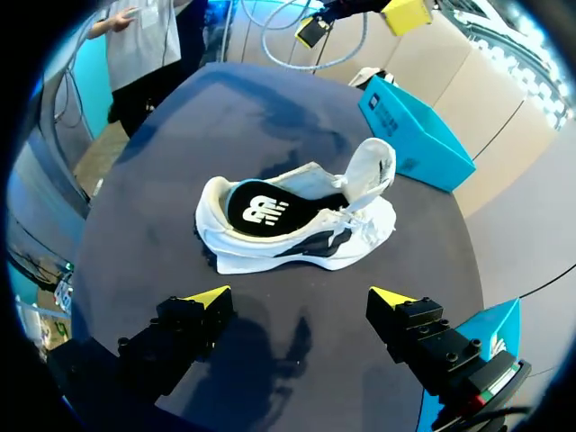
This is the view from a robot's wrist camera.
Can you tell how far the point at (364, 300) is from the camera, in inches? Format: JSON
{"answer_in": 10.2}
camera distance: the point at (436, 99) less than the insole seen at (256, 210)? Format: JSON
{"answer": false}
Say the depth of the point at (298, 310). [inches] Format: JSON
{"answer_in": 9.0}
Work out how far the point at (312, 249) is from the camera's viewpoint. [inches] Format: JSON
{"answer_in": 8.4}
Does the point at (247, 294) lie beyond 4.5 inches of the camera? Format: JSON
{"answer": true}
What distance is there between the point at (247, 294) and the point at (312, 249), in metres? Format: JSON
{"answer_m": 0.103}
